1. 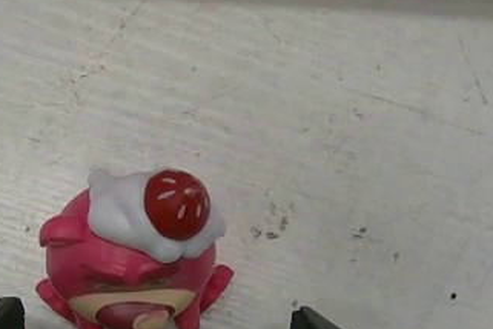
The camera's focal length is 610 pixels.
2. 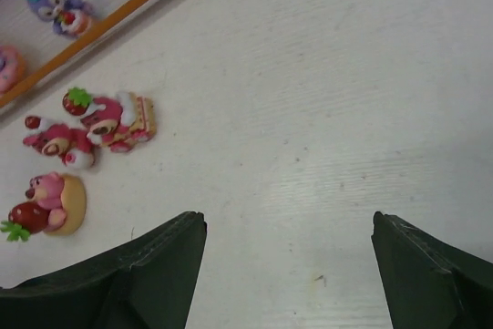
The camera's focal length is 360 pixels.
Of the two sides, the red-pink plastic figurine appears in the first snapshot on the left.
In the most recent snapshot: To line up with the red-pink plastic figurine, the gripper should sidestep left.
